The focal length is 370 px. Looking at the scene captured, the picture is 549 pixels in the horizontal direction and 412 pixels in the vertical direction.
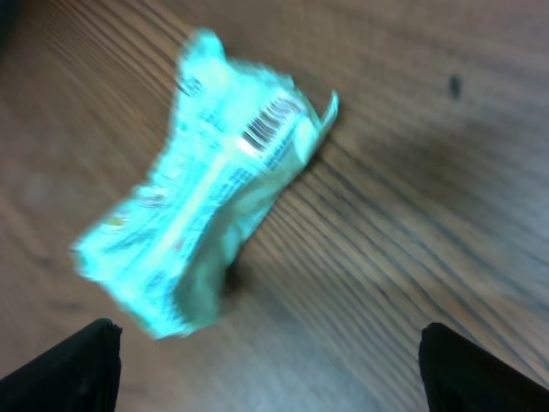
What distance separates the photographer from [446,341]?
81 mm

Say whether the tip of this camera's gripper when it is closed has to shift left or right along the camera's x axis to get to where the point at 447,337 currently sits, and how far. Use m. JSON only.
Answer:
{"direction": "right", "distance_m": 0.038}

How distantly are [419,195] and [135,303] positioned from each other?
0.117 m

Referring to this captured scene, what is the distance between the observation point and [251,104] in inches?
5.62

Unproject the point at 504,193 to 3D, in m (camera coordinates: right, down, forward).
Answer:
(0.080, -0.004, 0.127)

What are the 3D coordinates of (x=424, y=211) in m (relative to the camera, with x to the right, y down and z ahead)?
(0.056, 0.002, 0.138)

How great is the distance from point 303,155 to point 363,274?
0.052 m

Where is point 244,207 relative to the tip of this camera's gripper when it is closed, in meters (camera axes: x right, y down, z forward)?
(-0.013, -0.034, 0.053)

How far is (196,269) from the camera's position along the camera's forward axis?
14.4 cm

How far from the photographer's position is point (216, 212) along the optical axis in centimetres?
13.9

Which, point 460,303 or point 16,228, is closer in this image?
point 460,303

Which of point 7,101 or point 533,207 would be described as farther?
point 7,101

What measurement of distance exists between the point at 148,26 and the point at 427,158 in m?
0.161

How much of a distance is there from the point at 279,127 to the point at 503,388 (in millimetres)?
103

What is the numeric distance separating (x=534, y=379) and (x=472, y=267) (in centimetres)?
4.0

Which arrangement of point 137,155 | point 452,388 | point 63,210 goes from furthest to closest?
point 63,210
point 137,155
point 452,388

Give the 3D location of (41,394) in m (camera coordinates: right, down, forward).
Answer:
(-0.041, 0.033, 0.065)

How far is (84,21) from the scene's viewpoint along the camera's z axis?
0.223 metres

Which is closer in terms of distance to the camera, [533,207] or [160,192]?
[533,207]

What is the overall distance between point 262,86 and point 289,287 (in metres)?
0.084

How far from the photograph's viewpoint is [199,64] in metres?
0.156

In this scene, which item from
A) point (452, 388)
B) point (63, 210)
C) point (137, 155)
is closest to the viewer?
point (452, 388)

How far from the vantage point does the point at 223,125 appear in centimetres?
14.5

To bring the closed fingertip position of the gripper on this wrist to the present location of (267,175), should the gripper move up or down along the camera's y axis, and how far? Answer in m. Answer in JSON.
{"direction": "up", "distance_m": 0.046}

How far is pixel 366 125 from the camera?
148mm

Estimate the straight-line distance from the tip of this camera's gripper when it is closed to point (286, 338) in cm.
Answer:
6.9

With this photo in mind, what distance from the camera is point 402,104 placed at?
0.468 ft
